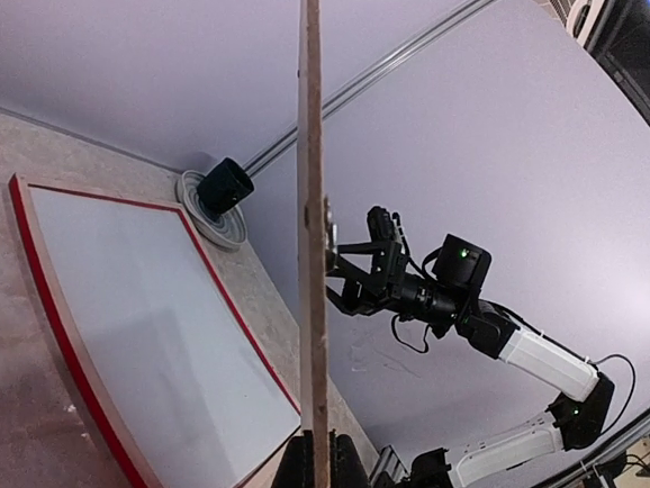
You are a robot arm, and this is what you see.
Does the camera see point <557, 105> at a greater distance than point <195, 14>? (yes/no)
yes

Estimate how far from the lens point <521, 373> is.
about 735 millimeters

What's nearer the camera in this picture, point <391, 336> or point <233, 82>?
point <233, 82>

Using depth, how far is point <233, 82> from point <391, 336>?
about 609 millimeters

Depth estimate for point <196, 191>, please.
about 761 millimeters

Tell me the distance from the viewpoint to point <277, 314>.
about 773 millimeters

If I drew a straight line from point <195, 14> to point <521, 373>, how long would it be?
about 891 millimeters

